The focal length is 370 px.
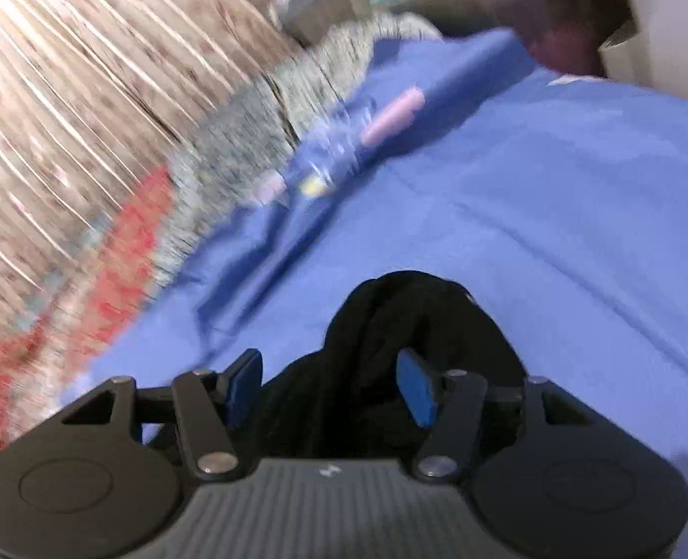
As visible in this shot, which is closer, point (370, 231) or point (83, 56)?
point (370, 231)

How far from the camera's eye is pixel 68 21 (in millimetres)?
727

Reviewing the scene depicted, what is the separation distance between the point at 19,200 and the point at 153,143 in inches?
21.24

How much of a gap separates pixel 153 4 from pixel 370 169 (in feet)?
3.483

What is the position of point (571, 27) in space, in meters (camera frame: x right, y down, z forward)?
(0.255, -0.275, 0.284)

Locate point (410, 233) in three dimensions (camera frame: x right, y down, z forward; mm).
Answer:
(53, -36, 291)

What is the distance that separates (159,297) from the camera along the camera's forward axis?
1.480 ft

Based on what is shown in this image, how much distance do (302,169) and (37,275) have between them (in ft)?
4.011

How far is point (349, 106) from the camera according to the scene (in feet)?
1.464

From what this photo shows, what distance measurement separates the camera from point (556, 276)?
7.17 inches

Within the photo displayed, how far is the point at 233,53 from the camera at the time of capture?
100.7 cm

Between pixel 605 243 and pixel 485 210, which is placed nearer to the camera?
pixel 605 243

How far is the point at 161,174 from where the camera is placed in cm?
78.4

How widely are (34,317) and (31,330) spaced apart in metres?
0.064

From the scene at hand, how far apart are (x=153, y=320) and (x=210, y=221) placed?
161 mm

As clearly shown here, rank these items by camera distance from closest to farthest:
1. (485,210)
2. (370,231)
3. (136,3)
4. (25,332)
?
(485,210), (370,231), (136,3), (25,332)

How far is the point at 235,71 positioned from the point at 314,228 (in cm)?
94.8

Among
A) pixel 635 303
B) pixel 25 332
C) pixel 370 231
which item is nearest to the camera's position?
pixel 635 303

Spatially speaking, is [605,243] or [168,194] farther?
[168,194]

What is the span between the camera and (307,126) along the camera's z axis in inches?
18.84

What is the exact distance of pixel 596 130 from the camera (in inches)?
8.90

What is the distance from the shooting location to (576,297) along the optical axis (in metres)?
0.167

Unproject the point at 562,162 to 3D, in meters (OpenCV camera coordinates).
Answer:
(0.161, -0.084, 0.231)
